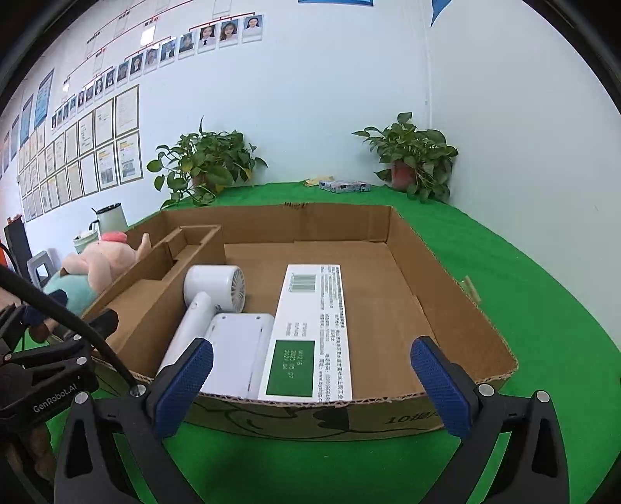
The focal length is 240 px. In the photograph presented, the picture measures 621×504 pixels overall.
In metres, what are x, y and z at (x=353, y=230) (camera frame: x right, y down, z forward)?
(0.077, -0.071, 0.420)

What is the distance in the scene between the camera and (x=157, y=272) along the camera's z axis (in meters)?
0.278

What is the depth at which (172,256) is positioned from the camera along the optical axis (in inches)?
12.04

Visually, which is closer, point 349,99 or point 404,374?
point 404,374

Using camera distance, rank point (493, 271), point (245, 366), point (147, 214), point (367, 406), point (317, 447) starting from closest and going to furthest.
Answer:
point (367, 406)
point (317, 447)
point (245, 366)
point (493, 271)
point (147, 214)

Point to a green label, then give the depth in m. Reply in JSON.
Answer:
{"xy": [290, 368], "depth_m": 0.155}

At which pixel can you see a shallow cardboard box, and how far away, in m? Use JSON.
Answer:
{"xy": [458, 295], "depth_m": 0.183}

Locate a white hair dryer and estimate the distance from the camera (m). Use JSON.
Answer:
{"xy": [214, 287], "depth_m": 0.228}

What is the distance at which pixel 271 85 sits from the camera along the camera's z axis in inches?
35.94

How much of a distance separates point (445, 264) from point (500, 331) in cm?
17.6

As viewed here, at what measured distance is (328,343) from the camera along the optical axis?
17.5 centimetres

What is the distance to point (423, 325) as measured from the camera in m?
0.235

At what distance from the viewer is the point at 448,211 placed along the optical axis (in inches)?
28.84

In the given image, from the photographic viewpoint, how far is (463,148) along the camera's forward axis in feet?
2.301

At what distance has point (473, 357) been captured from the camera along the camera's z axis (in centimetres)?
14.8

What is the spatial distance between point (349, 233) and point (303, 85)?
977 mm

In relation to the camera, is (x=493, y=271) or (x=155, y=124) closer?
(x=493, y=271)

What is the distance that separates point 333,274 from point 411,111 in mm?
1171

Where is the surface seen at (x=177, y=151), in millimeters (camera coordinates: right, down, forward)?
(-614, -547, 876)

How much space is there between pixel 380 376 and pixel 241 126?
124.4 centimetres
